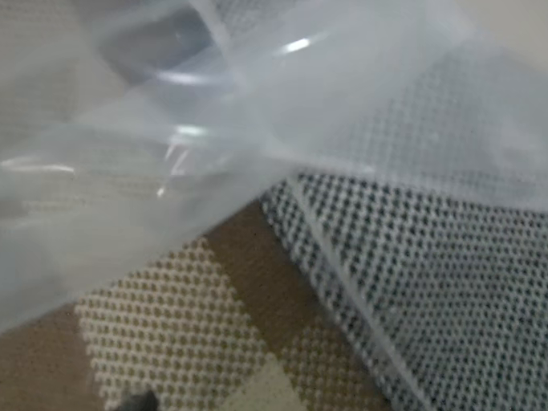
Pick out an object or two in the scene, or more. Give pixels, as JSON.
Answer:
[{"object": "blanket", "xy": [506, 303]}]

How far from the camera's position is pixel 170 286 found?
0.477ft

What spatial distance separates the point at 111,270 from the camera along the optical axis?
151 millimetres

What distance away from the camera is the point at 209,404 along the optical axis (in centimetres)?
13.9

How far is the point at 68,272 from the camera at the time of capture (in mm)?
155

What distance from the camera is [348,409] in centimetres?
13.3

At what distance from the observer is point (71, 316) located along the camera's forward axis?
0.501 feet
